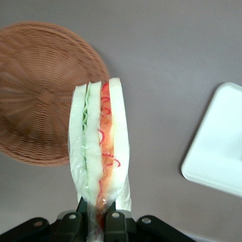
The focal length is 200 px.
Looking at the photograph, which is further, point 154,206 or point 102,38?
point 154,206

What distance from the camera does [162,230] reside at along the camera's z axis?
0.098m

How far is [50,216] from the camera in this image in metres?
0.528

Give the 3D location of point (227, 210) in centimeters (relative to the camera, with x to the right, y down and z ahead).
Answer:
(30.7, 25.7, 54.8)

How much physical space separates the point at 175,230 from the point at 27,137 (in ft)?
1.456

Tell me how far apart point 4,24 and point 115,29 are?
234 mm

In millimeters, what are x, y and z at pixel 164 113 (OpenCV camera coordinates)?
(106, -18, 477)

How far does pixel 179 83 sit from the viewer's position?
1.513ft

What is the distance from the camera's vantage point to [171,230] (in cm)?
9.8

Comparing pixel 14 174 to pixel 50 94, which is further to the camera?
pixel 14 174

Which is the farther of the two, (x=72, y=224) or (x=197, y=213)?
(x=197, y=213)

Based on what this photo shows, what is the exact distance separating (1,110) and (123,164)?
413 mm

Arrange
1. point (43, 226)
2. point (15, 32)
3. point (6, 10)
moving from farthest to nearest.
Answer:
point (6, 10) > point (15, 32) > point (43, 226)

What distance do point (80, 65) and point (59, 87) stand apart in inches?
2.68

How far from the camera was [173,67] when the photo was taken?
452 mm

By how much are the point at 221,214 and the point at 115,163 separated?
566 mm

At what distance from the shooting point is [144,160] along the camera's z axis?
1.649 ft

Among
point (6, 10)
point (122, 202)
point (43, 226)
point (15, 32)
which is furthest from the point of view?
point (6, 10)

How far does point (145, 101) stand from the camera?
46.8 centimetres

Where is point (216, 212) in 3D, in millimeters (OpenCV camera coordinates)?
(273, 261, 548)

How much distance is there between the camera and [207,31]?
43.7 cm

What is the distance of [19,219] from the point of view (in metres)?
0.527

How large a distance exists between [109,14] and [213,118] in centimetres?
34.4
